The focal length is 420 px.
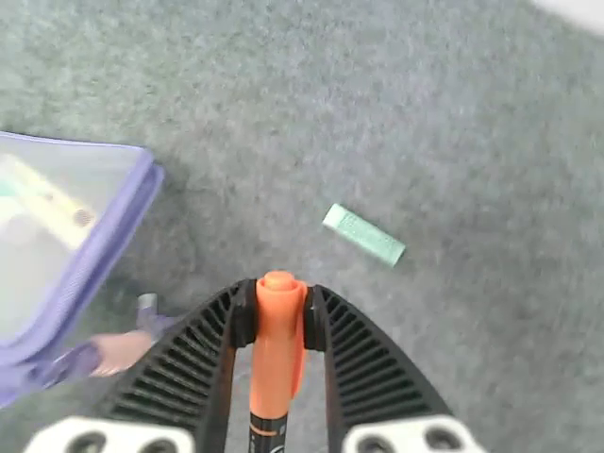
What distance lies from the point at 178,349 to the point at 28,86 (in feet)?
1.05

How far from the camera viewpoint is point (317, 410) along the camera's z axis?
0.971 ft

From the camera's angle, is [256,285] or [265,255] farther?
[265,255]

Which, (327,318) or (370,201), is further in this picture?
(370,201)

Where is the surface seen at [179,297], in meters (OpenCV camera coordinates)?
(-0.094, 0.050, 0.304)

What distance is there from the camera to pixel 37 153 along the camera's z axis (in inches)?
12.42

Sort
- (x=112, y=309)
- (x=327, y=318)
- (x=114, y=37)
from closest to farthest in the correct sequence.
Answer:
(x=327, y=318), (x=112, y=309), (x=114, y=37)

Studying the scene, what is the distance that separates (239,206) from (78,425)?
0.25 metres

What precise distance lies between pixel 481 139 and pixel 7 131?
0.36 metres

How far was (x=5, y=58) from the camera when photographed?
326 mm

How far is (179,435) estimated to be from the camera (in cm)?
7.5

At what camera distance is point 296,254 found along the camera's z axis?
316 mm

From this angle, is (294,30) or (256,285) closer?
(256,285)

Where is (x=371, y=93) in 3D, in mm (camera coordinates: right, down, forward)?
(48, -108, 344)

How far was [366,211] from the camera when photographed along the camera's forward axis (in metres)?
0.33

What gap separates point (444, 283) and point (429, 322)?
0.03 meters

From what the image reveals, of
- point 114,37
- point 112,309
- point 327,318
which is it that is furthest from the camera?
point 114,37

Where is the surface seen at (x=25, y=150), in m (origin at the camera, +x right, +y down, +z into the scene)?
(-0.212, -0.057, 0.315)

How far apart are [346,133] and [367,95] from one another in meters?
0.04

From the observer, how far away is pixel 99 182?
1.029 ft

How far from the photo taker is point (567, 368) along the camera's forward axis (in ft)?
1.03

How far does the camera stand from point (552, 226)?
1.097ft

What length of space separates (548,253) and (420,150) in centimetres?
12.7
